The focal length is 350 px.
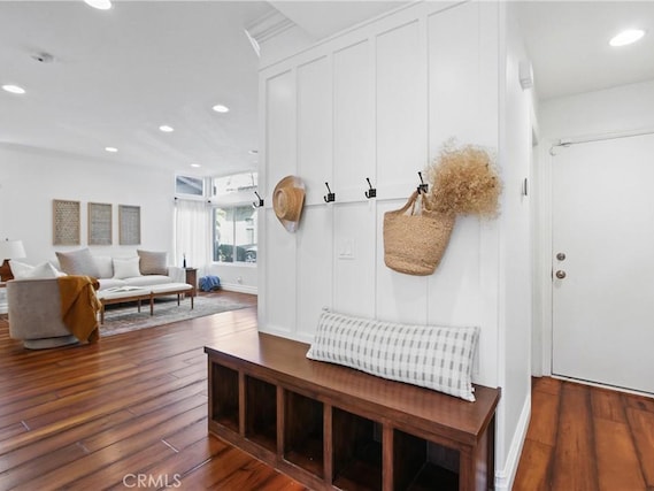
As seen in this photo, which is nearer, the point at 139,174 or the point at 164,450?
the point at 164,450

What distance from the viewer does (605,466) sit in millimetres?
1812

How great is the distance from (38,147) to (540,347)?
7.34 metres

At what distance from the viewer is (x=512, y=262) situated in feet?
5.58

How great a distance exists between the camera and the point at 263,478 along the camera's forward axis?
5.55 feet

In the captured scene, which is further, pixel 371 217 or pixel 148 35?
pixel 148 35

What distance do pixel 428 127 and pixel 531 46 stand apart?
45.9 inches

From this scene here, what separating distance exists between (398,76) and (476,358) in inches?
56.8

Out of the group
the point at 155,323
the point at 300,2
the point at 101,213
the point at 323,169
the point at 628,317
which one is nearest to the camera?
the point at 300,2

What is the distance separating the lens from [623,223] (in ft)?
9.06

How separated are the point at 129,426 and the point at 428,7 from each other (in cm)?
287

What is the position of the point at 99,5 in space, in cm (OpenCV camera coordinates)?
(-138, -145, 214)

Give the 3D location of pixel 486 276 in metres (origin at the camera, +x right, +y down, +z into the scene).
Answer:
(0.71, 0.14, 1.55)

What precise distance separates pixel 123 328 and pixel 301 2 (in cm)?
428

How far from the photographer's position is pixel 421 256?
1562 mm

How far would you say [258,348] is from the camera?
2.08 m

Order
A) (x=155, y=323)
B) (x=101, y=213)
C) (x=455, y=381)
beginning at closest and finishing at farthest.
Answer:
(x=455, y=381), (x=155, y=323), (x=101, y=213)

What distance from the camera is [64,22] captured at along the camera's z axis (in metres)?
2.33

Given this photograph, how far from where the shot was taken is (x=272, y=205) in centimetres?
228

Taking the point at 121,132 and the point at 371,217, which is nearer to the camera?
the point at 371,217

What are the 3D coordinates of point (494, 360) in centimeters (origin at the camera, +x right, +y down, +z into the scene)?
(74, 51, 155)

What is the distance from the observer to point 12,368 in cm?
310

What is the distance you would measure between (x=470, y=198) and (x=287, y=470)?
153 cm
